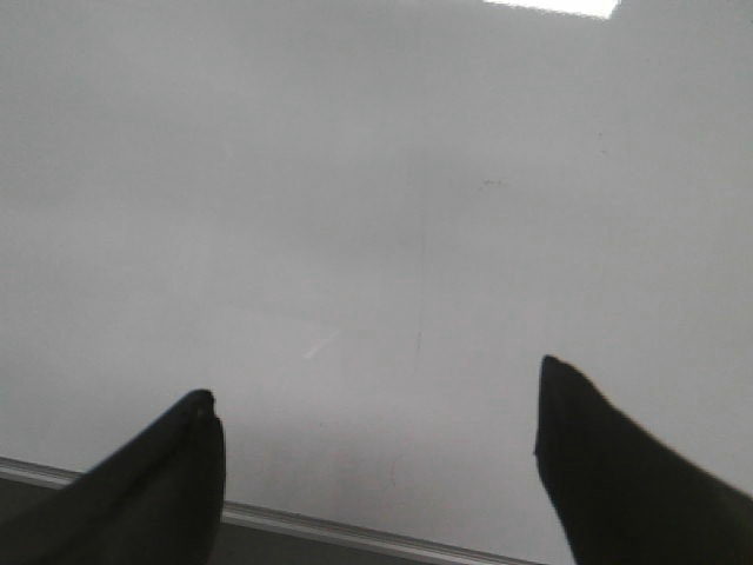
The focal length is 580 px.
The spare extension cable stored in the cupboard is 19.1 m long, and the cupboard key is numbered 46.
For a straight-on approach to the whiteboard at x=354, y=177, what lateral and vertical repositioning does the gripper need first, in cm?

left: 1.4 and up: 1.3

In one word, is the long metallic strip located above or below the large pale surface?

Below

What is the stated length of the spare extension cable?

19.1 m

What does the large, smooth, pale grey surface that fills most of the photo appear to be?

It appears to be a whiteboard.

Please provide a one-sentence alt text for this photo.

Two dark gripper fingers are positioned in front of a largely blank whiteboard with a metallic strip along its bottom edge.

